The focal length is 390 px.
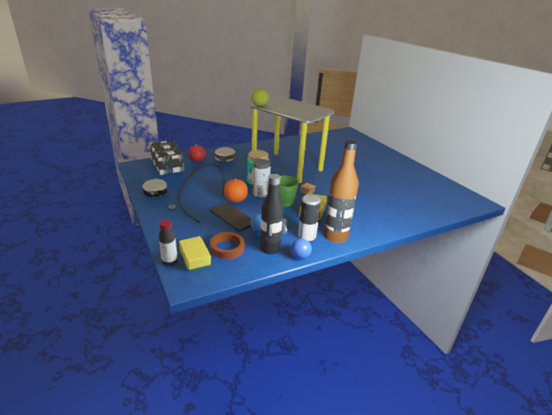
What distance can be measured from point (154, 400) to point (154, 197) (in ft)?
2.64

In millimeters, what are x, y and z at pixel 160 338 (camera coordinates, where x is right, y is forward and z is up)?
(-530, 1722, -595)

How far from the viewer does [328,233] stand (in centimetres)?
115.7

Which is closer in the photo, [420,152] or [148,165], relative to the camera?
[148,165]

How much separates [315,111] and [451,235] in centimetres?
74.8

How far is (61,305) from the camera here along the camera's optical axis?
183.9 cm

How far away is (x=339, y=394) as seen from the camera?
1564mm

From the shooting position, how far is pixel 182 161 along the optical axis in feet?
4.89

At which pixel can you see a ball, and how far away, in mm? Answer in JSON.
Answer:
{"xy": [301, 249], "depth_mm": 1049}

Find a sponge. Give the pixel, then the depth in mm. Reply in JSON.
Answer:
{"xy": [195, 253], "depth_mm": 1017}

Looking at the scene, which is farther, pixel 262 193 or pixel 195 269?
pixel 262 193

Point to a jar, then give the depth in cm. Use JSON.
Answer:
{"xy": [261, 178], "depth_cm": 131.5}

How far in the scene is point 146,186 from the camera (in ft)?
4.31

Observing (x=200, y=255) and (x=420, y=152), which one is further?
(x=420, y=152)

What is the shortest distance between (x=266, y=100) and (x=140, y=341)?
118.3 centimetres

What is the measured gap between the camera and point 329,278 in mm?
2149

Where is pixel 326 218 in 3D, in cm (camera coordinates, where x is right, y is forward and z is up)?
(14.7, 114.6, -3.2)

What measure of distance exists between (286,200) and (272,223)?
0.899 ft

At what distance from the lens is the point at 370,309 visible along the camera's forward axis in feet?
6.46

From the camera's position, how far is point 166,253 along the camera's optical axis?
998mm
